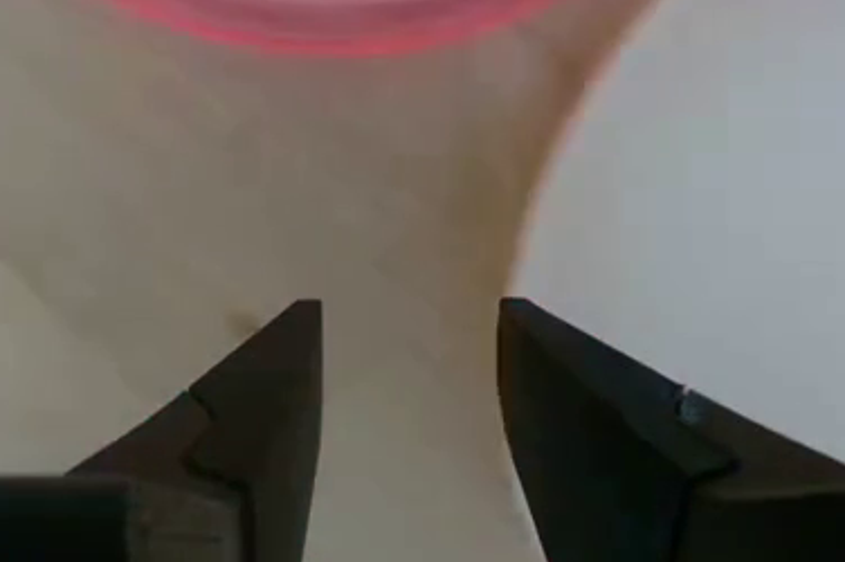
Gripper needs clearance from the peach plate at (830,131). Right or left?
left
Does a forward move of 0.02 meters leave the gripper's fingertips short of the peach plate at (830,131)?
yep
